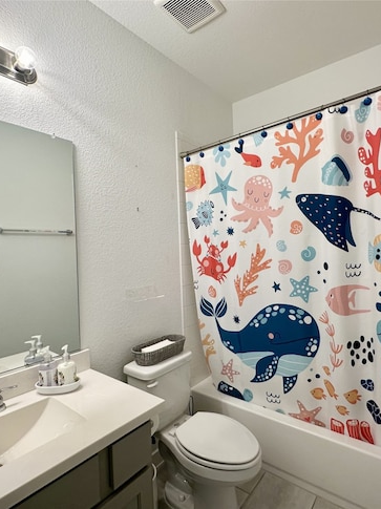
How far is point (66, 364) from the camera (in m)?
1.131
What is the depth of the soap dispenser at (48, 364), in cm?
112.8
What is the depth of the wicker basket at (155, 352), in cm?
151.9
